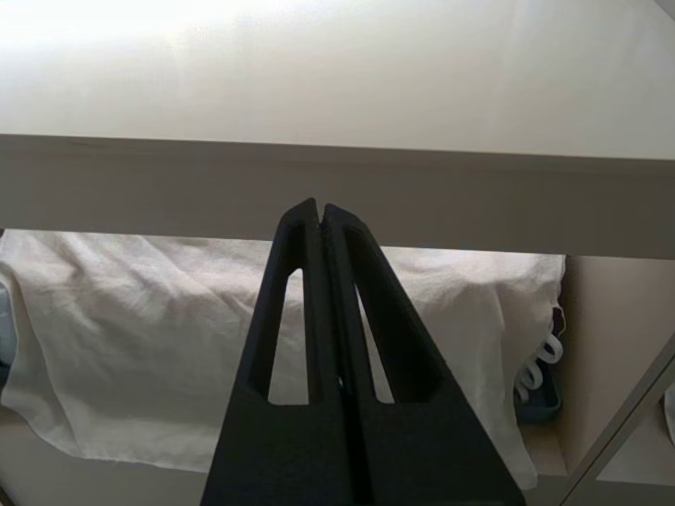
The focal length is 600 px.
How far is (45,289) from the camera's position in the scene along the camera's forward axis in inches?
29.18

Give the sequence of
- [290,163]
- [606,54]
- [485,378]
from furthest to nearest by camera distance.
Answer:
[485,378], [606,54], [290,163]

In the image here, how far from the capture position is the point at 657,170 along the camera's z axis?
45.1 centimetres

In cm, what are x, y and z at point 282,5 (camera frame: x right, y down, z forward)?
(-5.8, -25.6, 61.8)

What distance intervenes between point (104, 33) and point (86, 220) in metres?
0.195

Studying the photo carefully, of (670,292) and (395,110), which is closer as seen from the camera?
(395,110)

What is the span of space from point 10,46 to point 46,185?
6.66 inches

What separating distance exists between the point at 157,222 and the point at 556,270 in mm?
507

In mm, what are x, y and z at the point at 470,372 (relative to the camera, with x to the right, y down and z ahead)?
(158, 145, 757)

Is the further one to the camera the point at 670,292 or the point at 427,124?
the point at 670,292

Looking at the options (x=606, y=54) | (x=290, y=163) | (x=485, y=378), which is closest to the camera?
(x=290, y=163)

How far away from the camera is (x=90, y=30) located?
0.556 metres

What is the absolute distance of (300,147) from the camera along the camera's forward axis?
43.3 cm

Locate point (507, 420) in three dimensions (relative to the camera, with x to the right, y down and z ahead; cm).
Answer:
(21.2, 21.2, 79.5)

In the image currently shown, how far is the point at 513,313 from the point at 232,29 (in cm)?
46.0

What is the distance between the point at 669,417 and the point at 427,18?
631 mm

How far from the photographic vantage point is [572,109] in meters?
0.489

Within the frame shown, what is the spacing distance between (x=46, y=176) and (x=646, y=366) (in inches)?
23.55

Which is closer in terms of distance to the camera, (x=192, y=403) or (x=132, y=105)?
(x=132, y=105)

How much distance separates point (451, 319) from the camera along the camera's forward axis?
29.29 inches

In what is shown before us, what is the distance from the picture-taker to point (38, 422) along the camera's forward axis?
2.569 ft

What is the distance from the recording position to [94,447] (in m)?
0.779

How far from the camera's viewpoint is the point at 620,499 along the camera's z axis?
85.1 cm
